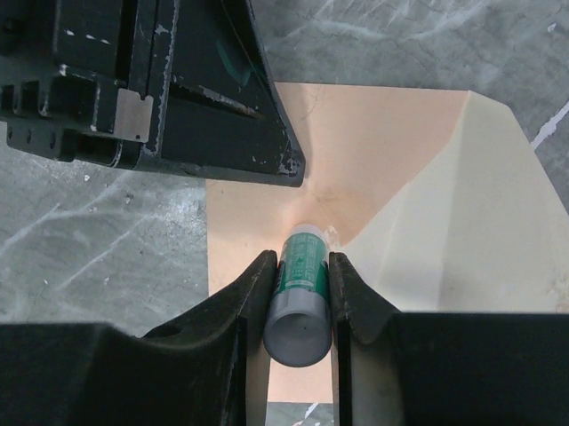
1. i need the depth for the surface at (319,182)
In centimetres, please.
17.2 centimetres
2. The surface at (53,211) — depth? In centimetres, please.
18.8 centimetres
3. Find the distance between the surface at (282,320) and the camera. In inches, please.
4.3 inches
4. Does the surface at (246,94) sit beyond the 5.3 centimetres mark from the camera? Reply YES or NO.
YES
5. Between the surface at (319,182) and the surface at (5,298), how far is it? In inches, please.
6.5 inches
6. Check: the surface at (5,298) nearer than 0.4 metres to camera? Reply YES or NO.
YES
